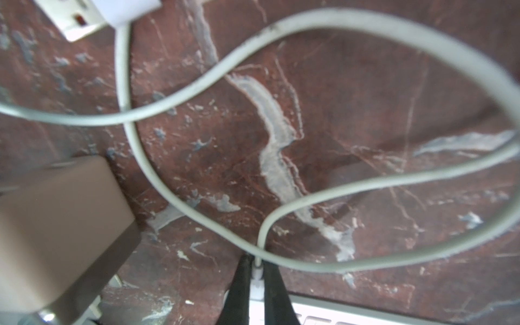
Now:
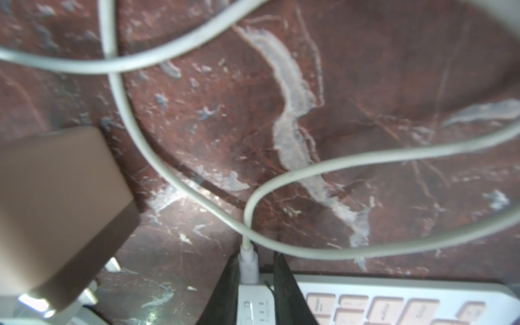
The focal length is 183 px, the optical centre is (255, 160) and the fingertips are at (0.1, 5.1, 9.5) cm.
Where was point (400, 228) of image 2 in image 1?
[383, 247]
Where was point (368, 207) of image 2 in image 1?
[351, 227]
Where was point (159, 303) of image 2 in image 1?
[159, 316]
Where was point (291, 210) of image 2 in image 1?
[280, 229]
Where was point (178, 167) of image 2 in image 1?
[175, 191]
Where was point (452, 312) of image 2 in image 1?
out of view
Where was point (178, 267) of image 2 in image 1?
[176, 281]
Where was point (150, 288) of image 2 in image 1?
[150, 302]
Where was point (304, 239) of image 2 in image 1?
[294, 256]
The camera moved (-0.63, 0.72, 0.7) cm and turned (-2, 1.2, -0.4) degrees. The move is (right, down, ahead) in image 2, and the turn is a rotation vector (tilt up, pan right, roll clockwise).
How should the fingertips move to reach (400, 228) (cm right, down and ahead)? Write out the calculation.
Same point in image 1: (383, 247)
Lens distortion: small
Corrected for the turn = (383, 247) rotated by (2, -1.2, 0.4) degrees = (375, 239)
Parallax in x = 375 − 400 = -25 px
Pixels from centre = 375 − 255 = 120 px
Depth = (focal length × move right − pixels from centre × move ahead) ÷ parallax = (183 × (-0.63) − 120 × 0.7) ÷ (-25) = (-115.29 − 84) ÷ (-25) = -199.29 ÷ (-25) = 8.0 cm
Right of the camera ≈ 6.3 cm
Down from the camera ≈ 2.8 cm
From the fingertips = (right, down, depth) − fingertips = (6.3, 2.8, 8.0) − (0.1, 5.1, 9.5) = (6.2, -2.3, -1.5) cm
Would closing now pinch that exact spot? no
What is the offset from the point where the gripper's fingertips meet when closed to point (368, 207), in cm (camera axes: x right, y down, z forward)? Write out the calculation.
Same point in image 1: (351, 227)
Lens distortion: small
Corrected for the turn = (351, 227) rotated by (2, -1.2, 0.4) degrees = (345, 220)
Parallax in x = 345 − 368 = -23 px
Pixels from centre = 345 − 255 = 90 px
Depth = (focal length × move right − pixels from centre × move ahead) ÷ parallax = (183 × (-0.63) − 90 × 0.7) ÷ (-23) = (-115.29 − 63) ÷ (-23) = -178.29 ÷ (-23) = 7.8 cm
Right of the camera = (x − centre x) × depth ÷ focal length = (368 − 255) × 7.8 ÷ 183 = 4.8 cm
Down from the camera = (y − centre y) × depth ÷ focal length = (207 − 160) × 7.8 ÷ 183 = 2.0 cm
From the fingertips = (right, down, depth) − fingertips = (4.8, 2.0, 7.8) − (0.1, 5.1, 9.5) = (4.7, -3.1, -1.7) cm
Would closing now pinch that exact spot? no
